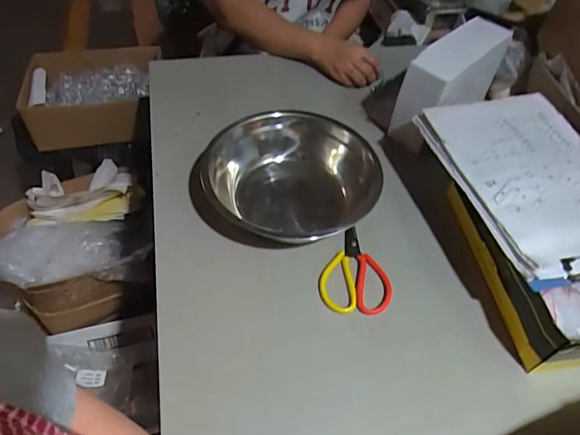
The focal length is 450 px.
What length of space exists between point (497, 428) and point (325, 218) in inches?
13.56

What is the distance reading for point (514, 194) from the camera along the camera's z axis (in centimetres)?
58.2

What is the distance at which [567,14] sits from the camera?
29.58 inches

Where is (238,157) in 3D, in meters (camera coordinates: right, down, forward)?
(-0.082, -0.096, 0.720)

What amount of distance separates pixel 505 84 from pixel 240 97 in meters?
0.542

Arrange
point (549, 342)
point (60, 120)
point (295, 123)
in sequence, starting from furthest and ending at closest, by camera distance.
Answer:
point (60, 120)
point (295, 123)
point (549, 342)

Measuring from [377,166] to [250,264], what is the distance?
0.721 feet

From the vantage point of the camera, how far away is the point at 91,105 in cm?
101.6

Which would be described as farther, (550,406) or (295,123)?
(295,123)

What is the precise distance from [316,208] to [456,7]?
2.713 ft

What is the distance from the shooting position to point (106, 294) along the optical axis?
105.0cm

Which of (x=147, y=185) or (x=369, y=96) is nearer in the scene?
(x=369, y=96)

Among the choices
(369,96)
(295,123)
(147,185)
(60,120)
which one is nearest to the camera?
(295,123)

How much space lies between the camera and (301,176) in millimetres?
722

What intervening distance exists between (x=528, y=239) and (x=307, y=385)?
12.41 inches

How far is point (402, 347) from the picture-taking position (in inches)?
22.00

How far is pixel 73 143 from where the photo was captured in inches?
42.29

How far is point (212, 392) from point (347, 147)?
381 millimetres

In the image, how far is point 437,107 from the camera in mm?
713

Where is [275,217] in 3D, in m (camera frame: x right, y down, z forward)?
(-0.022, 0.001, 0.695)

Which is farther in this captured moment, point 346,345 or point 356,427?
point 346,345

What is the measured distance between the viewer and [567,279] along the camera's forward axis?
515mm

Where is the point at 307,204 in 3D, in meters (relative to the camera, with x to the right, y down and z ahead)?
(0.028, -0.021, 0.692)
